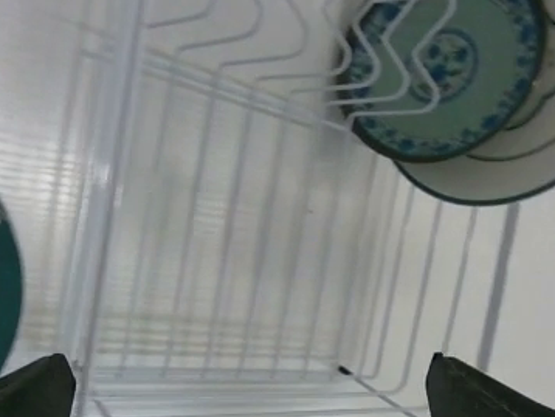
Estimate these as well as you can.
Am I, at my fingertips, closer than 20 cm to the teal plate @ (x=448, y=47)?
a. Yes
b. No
b
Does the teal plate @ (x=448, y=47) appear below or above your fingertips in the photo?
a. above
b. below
a
